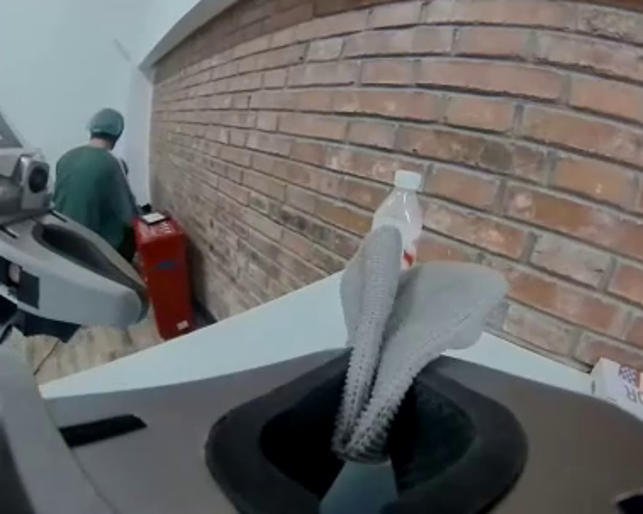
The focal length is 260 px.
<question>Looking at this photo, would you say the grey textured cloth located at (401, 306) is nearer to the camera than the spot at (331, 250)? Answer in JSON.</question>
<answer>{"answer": true}</answer>
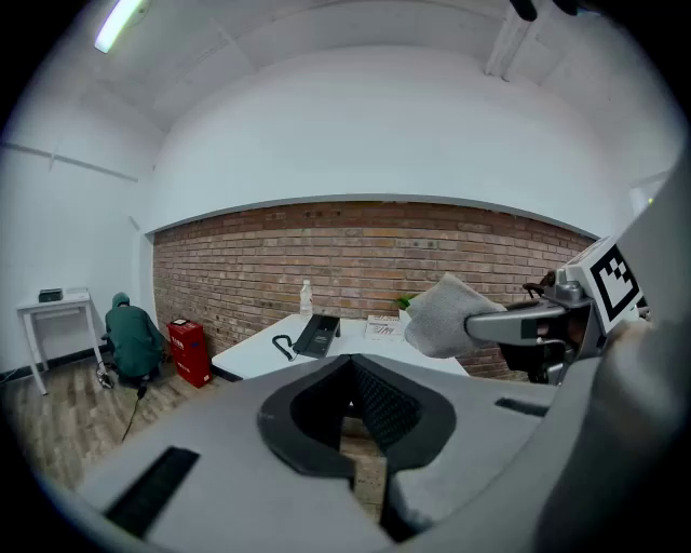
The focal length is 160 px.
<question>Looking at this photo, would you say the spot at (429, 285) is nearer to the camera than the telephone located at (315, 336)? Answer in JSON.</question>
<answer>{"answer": false}</answer>
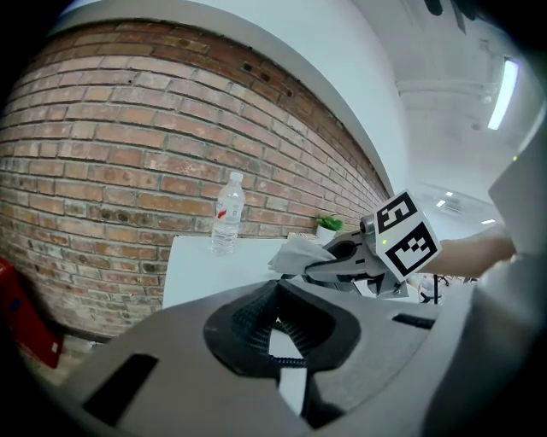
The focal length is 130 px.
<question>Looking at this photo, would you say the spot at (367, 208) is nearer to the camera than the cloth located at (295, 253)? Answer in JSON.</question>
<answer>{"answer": false}</answer>
